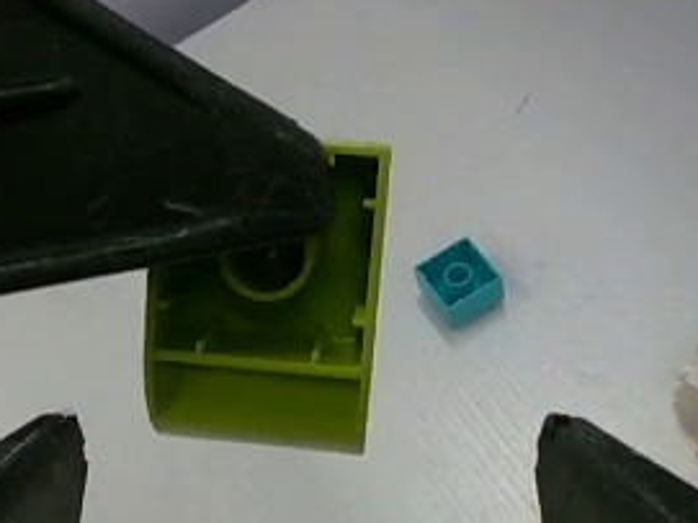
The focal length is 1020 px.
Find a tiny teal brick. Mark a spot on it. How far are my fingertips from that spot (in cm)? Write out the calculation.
Where the fingertips would meet: at (305, 437), depth ≈ 14.9 cm
Tiny teal brick: at (459, 284), depth ≈ 49.0 cm
Forward = object depth − fingertip depth = 49.0 − 14.9 = 34.1 cm
Right of the fingertips ≈ 7.4 cm
Down from the fingertips ≈ -2.6 cm
Straight-line distance = √(forward² + right² + down²) = √(34.1² + 7.4² + (-2.6)²) = 35.0 cm
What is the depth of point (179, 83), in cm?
12.7
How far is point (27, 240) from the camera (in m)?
0.129
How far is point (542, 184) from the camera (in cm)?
53.7
